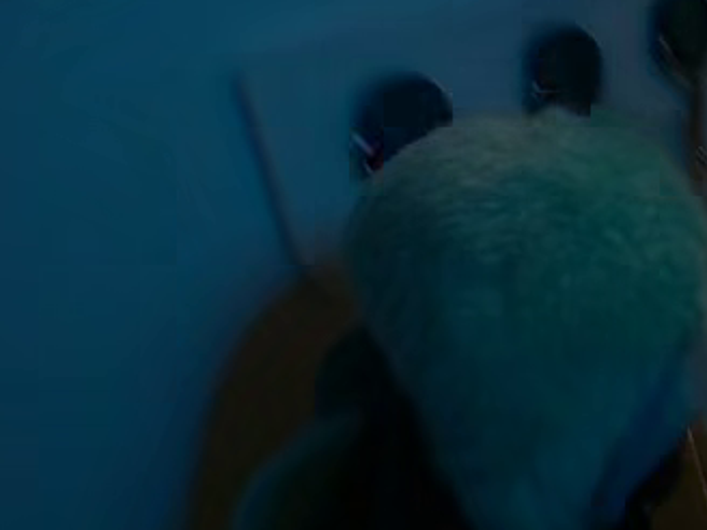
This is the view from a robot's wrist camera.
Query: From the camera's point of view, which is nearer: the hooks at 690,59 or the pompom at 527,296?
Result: The pompom.
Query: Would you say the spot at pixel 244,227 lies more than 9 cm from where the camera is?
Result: Yes.
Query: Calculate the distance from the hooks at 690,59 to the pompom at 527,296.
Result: 13.5 cm.
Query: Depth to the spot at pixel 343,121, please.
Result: 14.2 cm.
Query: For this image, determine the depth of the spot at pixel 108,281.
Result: 12.8 cm.
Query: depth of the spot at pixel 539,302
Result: 6.8 cm.
